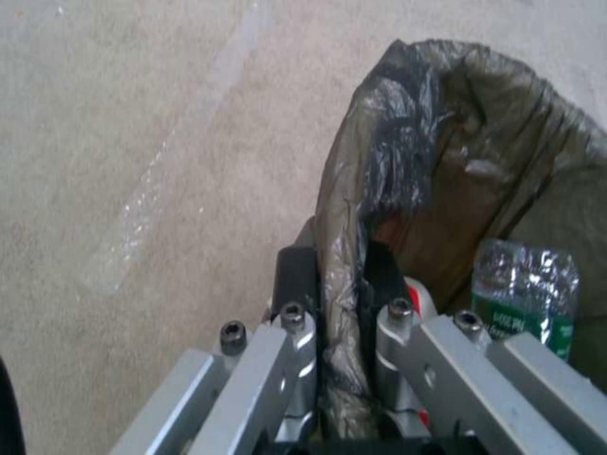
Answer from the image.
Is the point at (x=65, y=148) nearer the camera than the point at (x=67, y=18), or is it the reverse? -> the point at (x=65, y=148)
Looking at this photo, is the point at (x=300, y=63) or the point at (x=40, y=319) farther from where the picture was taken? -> the point at (x=300, y=63)
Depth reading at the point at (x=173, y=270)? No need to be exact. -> approximately 36 cm
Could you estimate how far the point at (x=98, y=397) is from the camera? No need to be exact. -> approximately 29 cm
